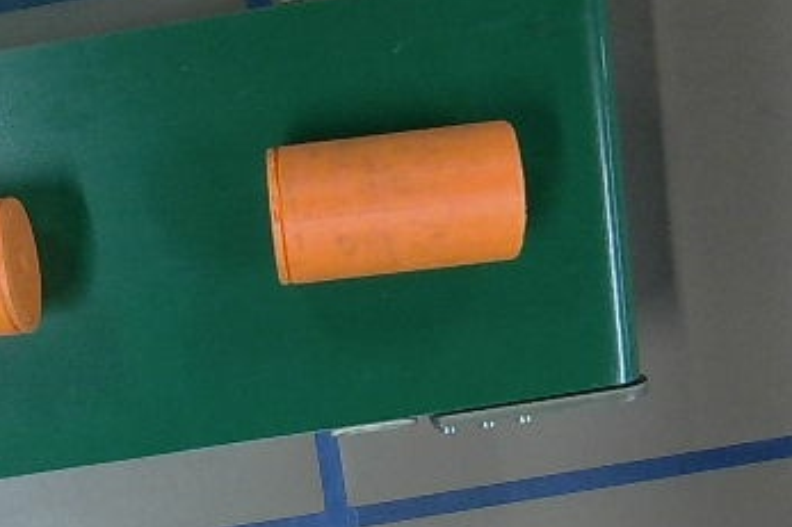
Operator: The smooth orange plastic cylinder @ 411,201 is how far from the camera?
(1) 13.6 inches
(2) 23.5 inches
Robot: (1) 13.6 inches
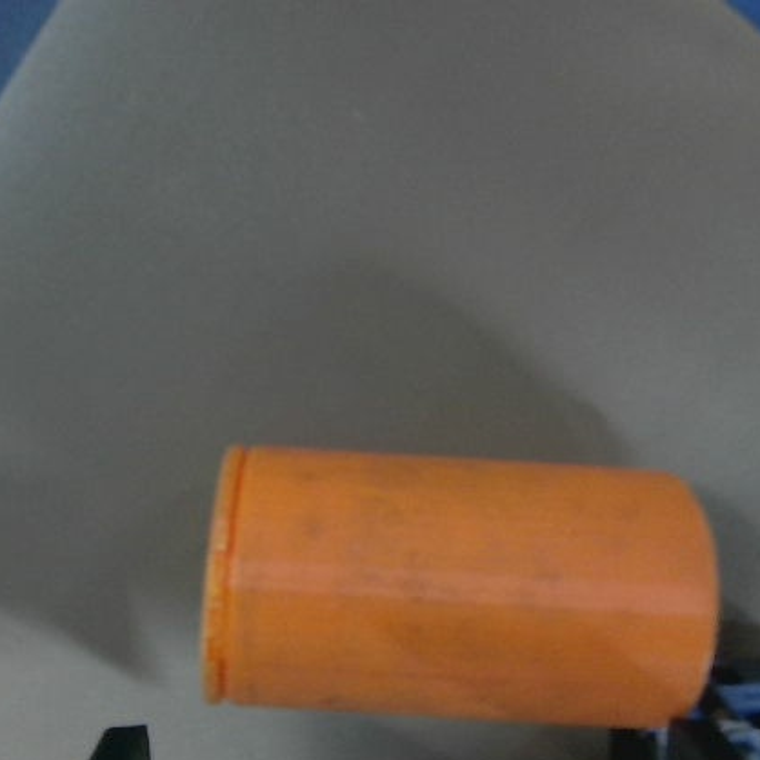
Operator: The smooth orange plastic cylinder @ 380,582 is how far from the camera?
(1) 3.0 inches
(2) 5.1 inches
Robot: (2) 5.1 inches
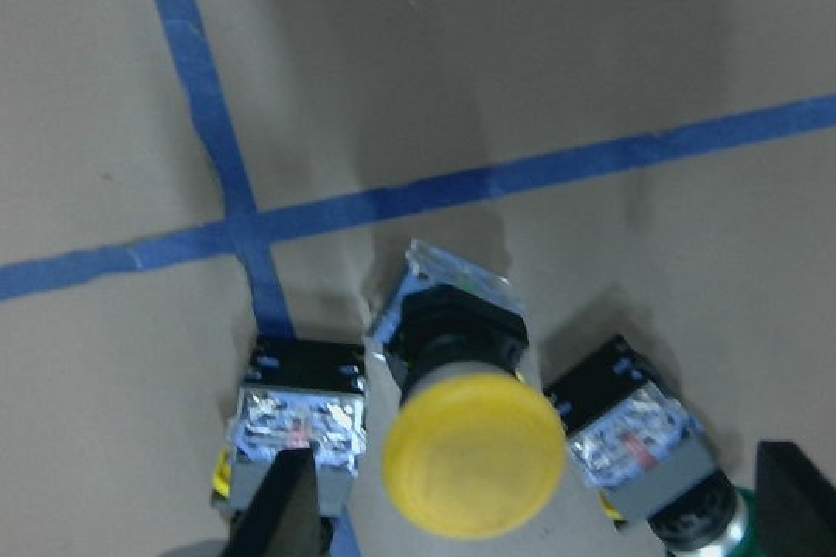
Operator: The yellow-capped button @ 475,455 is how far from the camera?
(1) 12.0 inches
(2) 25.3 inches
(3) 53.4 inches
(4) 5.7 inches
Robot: (4) 5.7 inches
